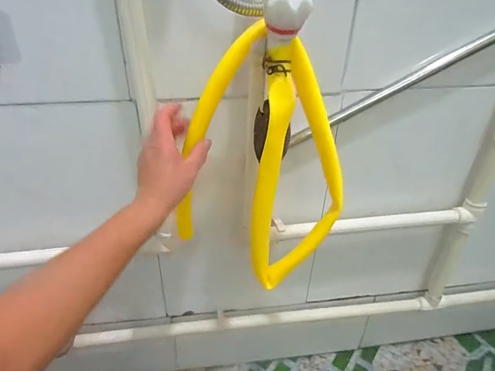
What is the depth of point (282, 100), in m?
0.404
